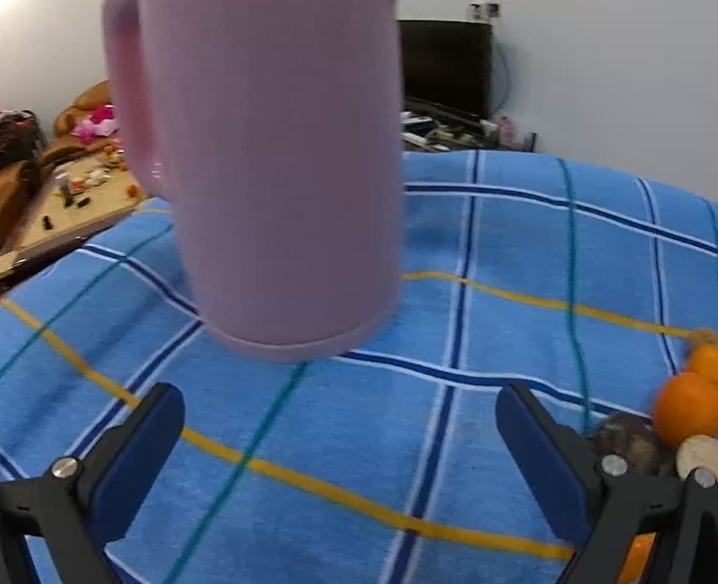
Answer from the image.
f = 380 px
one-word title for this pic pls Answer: Pitcher
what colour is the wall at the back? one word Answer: White
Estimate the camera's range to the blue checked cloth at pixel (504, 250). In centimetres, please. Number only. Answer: 24.8
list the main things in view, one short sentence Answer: A pinkish-purple pitcher or kettle, a checked cloth, some round fruit, a dark screen, a low table and brown seating are in view.
